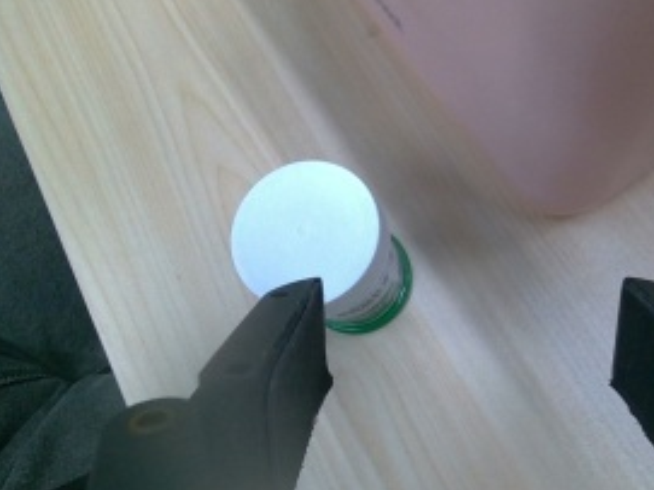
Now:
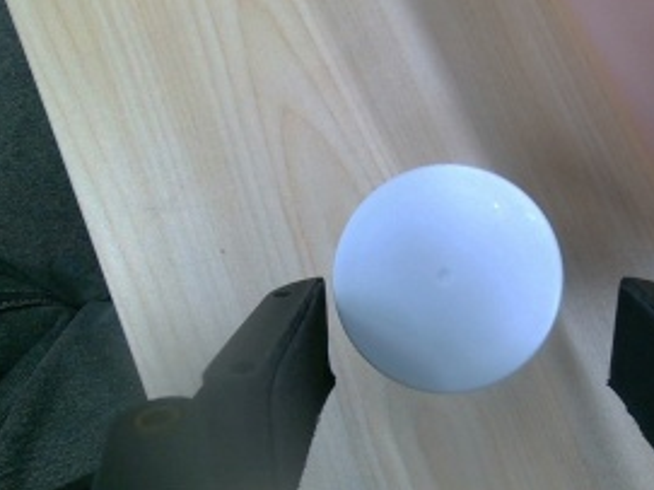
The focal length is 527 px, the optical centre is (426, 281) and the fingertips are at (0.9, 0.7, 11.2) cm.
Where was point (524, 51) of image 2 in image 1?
[388, 102]
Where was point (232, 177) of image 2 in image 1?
[184, 222]
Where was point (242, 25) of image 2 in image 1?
[185, 114]
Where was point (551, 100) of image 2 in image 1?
[411, 132]
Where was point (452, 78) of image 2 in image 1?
[339, 128]
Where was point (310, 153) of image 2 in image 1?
[239, 196]
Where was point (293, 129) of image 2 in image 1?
[226, 181]
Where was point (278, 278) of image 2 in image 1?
[224, 293]
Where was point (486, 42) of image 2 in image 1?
[361, 99]
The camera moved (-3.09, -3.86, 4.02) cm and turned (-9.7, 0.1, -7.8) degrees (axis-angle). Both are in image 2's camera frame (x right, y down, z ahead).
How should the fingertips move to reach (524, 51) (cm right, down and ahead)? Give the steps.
In image 1: (388, 102)
Lens distortion: small
Without the rotation = (388, 102) rotated by (9.7, -0.1, 7.8) degrees = (417, -8)
Disparity in x = 417 − 524 = -107 px
Pixels from centre = 417 − 426 = -9 px
Depth = (focal length × move right − pixels from centre × move ahead) / disparity = (527 × (-3.09) − (-9) × 4.02) / (-107) = (-1628.43 − (-36.18)) / (-107) = -1592.25 / (-107) = 14.9 cm
Right of the camera = (x − centre x) × depth / focal length = (524 − 426) × 14.9 / 527 = 2.8 cm
Down from the camera = (y − centre y) × depth / focal length = (51 − 281) × 14.9 / 527 = -6.5 cm
Offset = (right, down, depth) − fingertips = (2.8, -6.5, 14.9) − (0.9, 0.7, 11.2) = (1.9, -7.2, 3.7) cm
Would the fingertips close on that exact spot? no
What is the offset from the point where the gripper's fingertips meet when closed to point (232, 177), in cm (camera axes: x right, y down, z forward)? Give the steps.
In image 1: (184, 222)
Lens distortion: small
Without the rotation = (184, 222) rotated by (9.7, -0.1, 7.8) degrees = (190, 95)
Disparity in y = 95 − 177 = -82 px
Pixels from centre = 95 − 281 = -186 px
Depth = (focal length × move down − pixels from centre × move ahead) / disparity = (527 × (-3.86) − (-186) × 4.02) / (-82) = (-2034.22 − (-747.72)) / (-82) = -1286.5 / (-82) = 15.7 cm
Right of the camera = (x − centre x) × depth / focal length = (232 − 426) × 15.7 / 527 = -5.8 cm
Down from the camera = (y − centre y) × depth / focal length = (177 − 281) × 15.7 / 527 = -3.1 cm
Offset = (right, down, depth) − fingertips = (-5.8, -3.1, 15.7) − (0.9, 0.7, 11.2) = (-6.7, -3.8, 4.5) cm
Would the fingertips close on that exact spot? no
